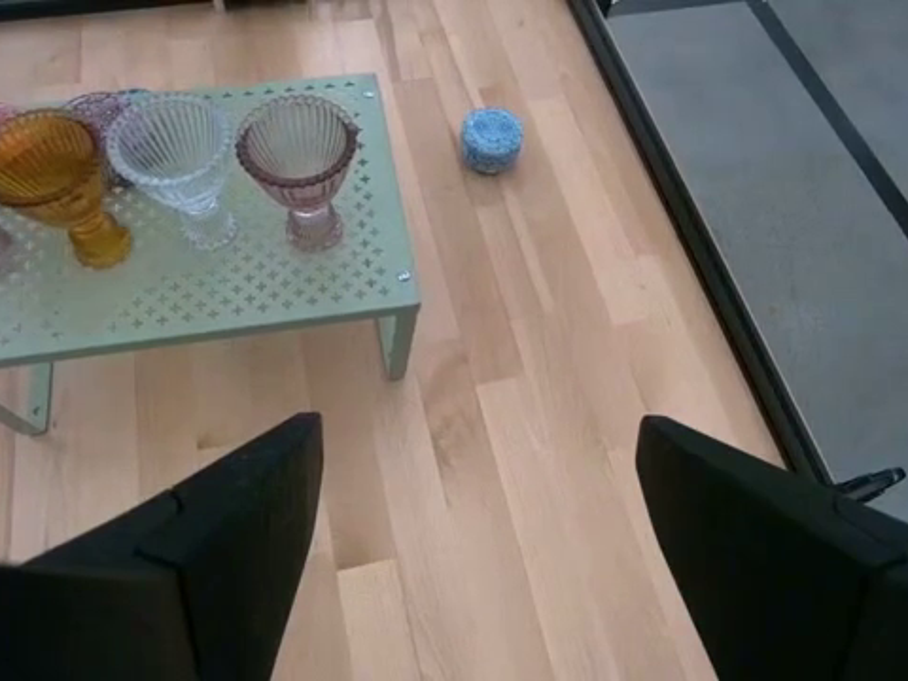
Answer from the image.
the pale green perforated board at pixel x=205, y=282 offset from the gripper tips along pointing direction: 0.298 m
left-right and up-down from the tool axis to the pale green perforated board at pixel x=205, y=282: Left 0.160 m / down 0.051 m
